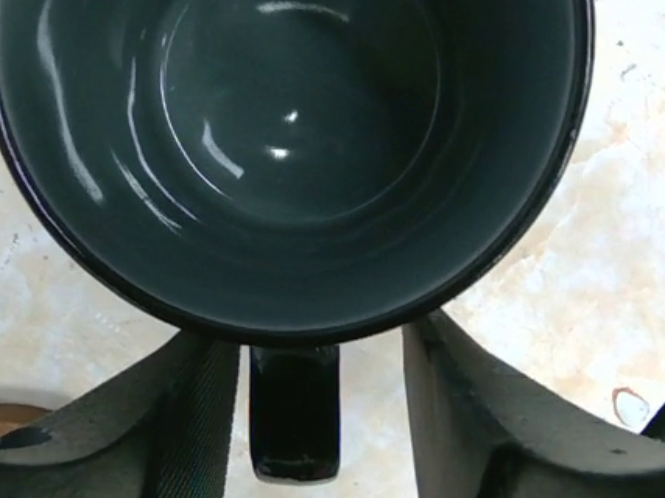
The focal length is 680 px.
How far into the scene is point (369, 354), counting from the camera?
8.0 in.
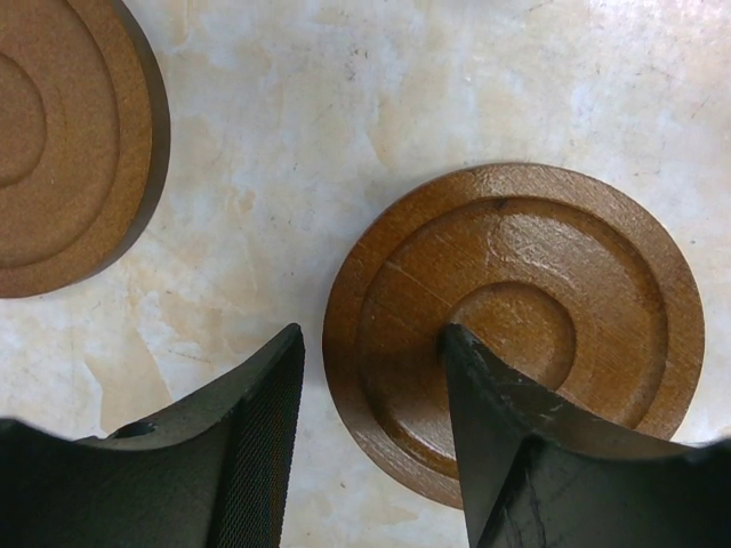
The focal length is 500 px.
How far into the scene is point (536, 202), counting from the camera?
5.4 in.
